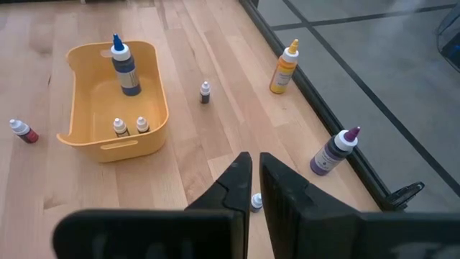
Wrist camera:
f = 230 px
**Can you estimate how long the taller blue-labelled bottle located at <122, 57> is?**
4.5 in

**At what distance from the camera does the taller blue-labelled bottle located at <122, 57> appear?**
14.7 in

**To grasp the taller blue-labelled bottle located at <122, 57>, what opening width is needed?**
1.3 in

